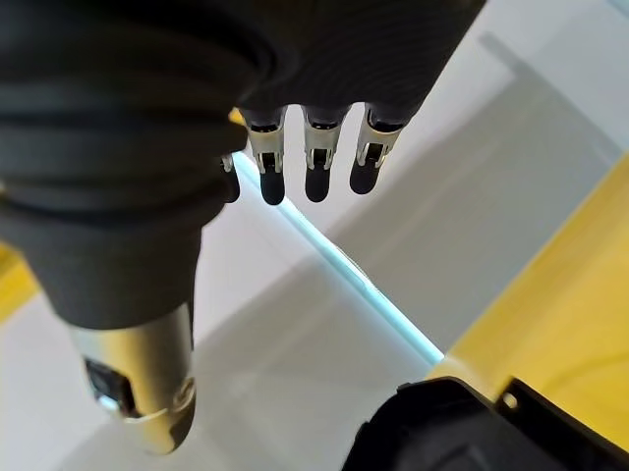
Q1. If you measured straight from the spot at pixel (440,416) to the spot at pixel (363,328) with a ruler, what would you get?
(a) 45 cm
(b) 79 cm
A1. a

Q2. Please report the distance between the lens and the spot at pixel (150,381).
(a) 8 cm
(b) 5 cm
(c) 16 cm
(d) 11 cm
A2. d

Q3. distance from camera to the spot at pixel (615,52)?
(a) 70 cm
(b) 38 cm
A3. a

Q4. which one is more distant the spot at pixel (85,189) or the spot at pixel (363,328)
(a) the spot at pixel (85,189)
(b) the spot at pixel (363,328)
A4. b

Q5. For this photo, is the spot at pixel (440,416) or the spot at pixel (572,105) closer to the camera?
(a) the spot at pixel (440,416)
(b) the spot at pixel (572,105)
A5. a

